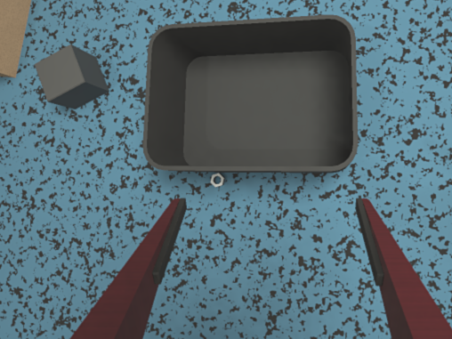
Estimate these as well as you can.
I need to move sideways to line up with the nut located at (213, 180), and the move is 4.8 centimeters left.
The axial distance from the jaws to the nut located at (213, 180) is 13.2 centimeters.
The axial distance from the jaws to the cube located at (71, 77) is 16.3 centimeters.
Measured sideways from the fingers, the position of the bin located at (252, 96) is 1.9 centimeters left.
